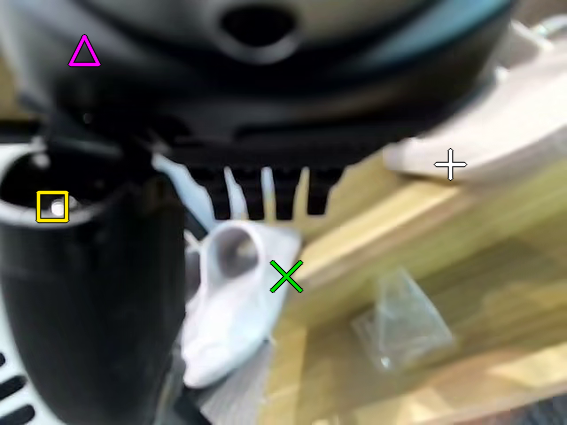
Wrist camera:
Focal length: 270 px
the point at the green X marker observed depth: 9.4 inches.
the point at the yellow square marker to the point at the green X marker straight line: 7.6 inches.
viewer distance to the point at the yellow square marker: 2.4 inches.
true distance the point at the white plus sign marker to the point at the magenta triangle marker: 6.9 inches.
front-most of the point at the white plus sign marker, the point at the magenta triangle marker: The point at the magenta triangle marker.
